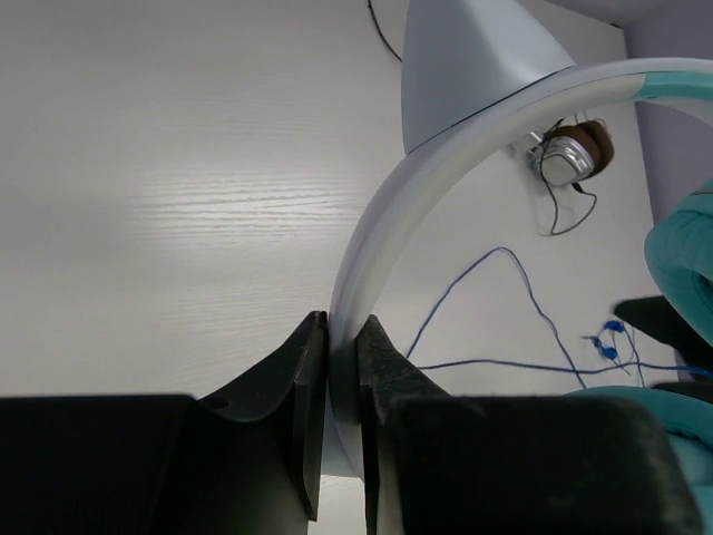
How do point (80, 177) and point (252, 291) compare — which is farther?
point (252, 291)

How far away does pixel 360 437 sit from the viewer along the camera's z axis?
0.126 meters

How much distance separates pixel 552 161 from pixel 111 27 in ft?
1.635

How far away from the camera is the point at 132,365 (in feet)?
1.069

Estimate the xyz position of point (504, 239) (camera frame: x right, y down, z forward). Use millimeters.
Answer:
(184, -44, 556)

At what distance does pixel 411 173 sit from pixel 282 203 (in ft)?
0.996

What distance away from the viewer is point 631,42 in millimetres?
780

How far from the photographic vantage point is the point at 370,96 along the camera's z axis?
46.8 cm

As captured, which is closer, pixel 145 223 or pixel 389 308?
pixel 145 223

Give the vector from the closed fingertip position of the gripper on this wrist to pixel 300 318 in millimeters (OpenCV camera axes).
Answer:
(-49, 24, 251)

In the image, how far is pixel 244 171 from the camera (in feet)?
1.266

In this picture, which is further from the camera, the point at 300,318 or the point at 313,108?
the point at 313,108

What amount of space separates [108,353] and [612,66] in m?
0.344

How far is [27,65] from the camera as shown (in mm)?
310

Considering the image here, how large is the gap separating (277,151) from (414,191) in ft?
1.051

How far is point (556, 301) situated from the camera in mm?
599

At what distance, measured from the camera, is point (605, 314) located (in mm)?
659

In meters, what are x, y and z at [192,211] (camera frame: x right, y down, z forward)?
(-0.139, -0.052, 0.360)

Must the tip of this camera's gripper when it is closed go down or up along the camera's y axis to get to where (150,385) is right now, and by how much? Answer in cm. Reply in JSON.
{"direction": "down", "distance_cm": 6.9}

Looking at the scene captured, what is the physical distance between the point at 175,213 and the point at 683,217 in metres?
0.334

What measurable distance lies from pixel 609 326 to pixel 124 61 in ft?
2.294

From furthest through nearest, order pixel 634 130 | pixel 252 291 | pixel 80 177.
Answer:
pixel 634 130, pixel 252 291, pixel 80 177

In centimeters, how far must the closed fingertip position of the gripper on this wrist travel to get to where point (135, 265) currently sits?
24.9

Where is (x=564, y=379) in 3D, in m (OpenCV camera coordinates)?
(0.279, 0.144, 0.591)

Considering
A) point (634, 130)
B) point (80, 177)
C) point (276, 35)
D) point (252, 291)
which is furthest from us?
point (634, 130)

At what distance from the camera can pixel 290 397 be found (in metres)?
0.078

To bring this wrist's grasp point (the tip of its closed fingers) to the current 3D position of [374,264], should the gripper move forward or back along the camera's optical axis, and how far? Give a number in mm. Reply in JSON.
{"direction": "back", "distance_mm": 33}
